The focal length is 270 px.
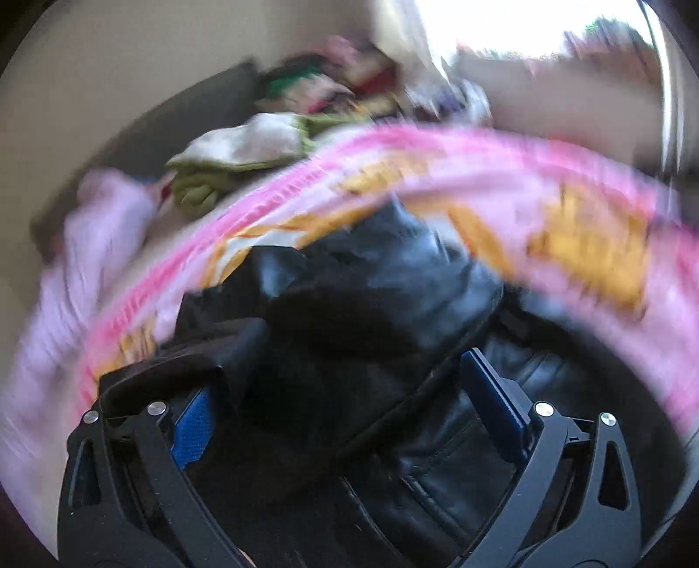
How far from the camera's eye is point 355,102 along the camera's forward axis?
1365mm

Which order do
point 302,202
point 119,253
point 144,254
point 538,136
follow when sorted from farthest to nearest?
point 538,136 → point 144,254 → point 119,253 → point 302,202

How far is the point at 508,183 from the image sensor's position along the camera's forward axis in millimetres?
329

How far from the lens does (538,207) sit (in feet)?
0.901

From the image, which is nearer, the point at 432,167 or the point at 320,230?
the point at 320,230

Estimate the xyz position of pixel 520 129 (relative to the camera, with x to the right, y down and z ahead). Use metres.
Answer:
(1.049, -0.899, 1.203)

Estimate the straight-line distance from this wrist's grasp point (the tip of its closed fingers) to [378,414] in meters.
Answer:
0.058

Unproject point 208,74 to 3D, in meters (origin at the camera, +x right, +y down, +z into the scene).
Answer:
(-1.041, -1.509, 1.361)

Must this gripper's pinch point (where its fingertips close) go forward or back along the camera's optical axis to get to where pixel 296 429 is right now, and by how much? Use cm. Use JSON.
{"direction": "forward", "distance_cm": 3.2}

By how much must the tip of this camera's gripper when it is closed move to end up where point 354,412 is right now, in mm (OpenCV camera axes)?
(4, 49, 23)

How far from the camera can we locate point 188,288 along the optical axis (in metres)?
0.390

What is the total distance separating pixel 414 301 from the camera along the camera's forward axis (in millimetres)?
192

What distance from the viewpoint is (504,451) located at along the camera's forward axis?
6.3cm

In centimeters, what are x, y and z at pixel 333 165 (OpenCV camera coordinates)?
(-3.4, -26.4, 59.3)

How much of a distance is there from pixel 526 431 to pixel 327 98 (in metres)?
1.660

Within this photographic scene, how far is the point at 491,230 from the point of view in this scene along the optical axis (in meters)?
0.275

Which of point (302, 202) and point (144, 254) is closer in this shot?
point (302, 202)

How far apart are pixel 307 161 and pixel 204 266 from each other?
0.450m

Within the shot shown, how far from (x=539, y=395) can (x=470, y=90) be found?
1668mm

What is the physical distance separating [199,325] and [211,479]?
0.569ft

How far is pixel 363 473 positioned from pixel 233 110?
78.64 inches

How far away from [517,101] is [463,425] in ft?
5.741

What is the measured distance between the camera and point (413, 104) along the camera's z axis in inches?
52.59

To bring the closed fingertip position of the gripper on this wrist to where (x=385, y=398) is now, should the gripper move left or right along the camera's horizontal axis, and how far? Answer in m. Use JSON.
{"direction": "right", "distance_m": 0.023}

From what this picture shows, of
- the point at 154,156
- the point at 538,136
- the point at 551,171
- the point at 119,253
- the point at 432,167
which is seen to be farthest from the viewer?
the point at 154,156

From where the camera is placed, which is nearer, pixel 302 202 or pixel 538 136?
pixel 302 202

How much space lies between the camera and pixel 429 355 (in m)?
0.162
